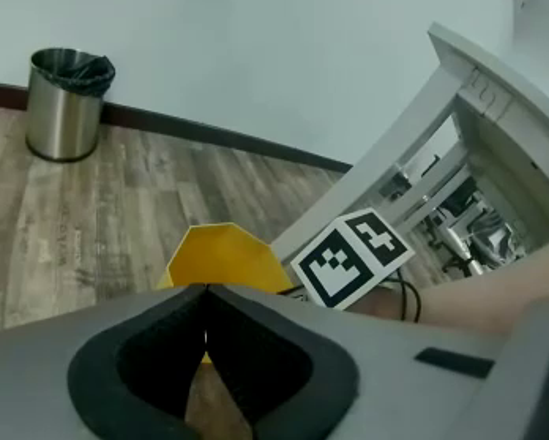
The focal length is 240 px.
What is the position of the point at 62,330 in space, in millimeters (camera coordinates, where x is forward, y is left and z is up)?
(55, 63, -40)

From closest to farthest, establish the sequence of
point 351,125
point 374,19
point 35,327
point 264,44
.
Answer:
point 35,327 < point 264,44 < point 374,19 < point 351,125

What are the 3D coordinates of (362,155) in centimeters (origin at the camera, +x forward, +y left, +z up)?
(208.0, -78.5, 53.7)

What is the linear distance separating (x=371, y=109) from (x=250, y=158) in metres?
1.000

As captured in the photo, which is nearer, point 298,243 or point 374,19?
point 298,243

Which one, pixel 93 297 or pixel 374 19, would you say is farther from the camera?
pixel 374 19

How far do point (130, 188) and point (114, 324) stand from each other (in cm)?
72.9

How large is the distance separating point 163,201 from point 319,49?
99.5 cm

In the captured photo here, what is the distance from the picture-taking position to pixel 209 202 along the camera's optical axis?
0.865 m

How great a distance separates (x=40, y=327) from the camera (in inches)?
2.06

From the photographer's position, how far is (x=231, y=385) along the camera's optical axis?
101 millimetres

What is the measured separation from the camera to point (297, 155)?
62.84 inches

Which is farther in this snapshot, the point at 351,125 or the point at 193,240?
the point at 351,125

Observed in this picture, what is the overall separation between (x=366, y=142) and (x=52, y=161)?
209.8 cm

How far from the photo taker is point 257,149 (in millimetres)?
1344

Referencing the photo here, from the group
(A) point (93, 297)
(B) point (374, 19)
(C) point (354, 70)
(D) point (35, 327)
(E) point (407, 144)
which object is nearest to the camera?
(D) point (35, 327)

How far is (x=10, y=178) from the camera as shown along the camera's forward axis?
1.253 feet

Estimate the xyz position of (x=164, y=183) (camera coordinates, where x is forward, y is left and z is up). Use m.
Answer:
(0.772, 0.383, 0.120)

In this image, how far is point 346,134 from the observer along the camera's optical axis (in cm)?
169.6

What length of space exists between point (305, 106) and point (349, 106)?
381 mm

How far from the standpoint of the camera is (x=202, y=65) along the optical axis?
76.8 cm

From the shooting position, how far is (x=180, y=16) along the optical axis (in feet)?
1.870

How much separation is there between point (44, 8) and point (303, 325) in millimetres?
937
